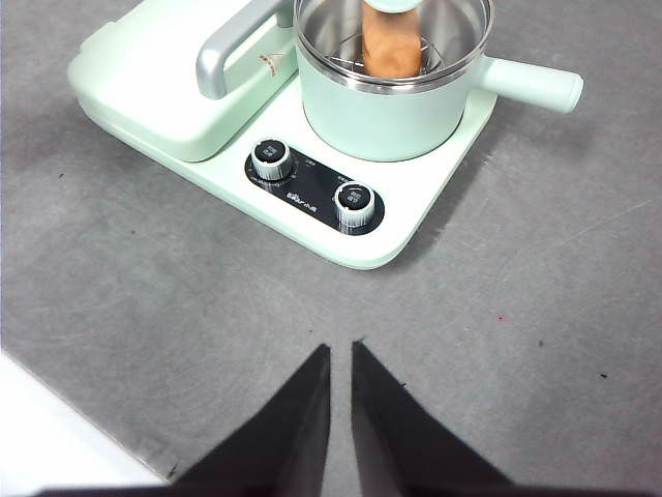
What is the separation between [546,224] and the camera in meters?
0.449

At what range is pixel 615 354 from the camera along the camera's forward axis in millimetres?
390

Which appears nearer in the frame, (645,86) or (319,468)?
(319,468)

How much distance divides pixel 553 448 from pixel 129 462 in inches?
12.63

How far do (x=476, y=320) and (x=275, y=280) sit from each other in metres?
0.181

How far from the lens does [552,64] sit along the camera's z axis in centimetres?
55.2

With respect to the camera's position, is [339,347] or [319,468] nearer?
[319,468]

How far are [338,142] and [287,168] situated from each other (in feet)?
0.172

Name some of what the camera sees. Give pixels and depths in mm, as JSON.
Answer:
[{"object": "steamer", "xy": [389, 109], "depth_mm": 358}, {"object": "orange-brown potato", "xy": [391, 41], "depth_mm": 377}]

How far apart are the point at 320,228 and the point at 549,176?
0.254m

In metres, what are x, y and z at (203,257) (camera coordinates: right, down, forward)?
(-0.127, 0.010, 0.434)

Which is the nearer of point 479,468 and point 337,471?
point 479,468

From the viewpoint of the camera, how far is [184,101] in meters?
0.403

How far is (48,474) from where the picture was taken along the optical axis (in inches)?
13.72

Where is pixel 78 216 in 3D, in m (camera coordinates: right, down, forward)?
(-0.254, -0.029, 0.456)

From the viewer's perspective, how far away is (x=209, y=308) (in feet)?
1.347

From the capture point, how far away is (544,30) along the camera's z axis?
0.580 metres

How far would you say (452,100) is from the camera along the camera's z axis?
37.7cm
